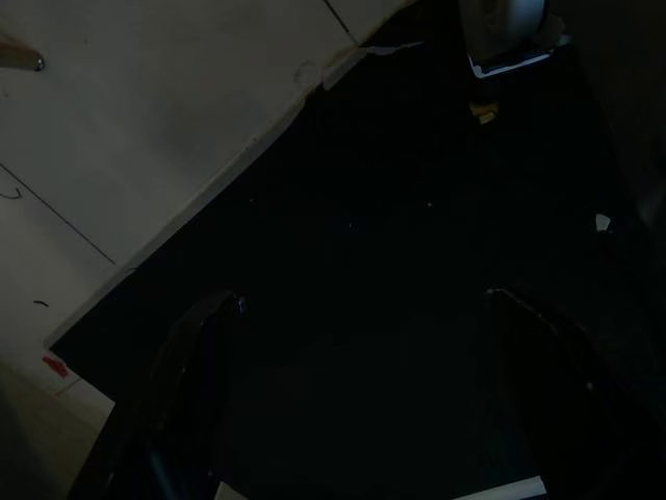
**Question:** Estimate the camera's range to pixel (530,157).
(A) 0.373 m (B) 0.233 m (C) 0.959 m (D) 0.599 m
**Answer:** (B) 0.233 m

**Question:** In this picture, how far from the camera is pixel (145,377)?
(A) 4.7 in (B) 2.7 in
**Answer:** (B) 2.7 in

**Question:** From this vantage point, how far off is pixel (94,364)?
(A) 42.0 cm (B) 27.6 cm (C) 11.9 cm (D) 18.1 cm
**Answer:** (A) 42.0 cm

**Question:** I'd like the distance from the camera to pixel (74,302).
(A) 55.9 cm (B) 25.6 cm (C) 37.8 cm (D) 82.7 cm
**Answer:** (C) 37.8 cm

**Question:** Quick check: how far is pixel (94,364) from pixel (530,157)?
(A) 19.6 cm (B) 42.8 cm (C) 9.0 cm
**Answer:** (B) 42.8 cm

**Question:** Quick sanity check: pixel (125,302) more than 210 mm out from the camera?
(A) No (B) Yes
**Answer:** (B) Yes

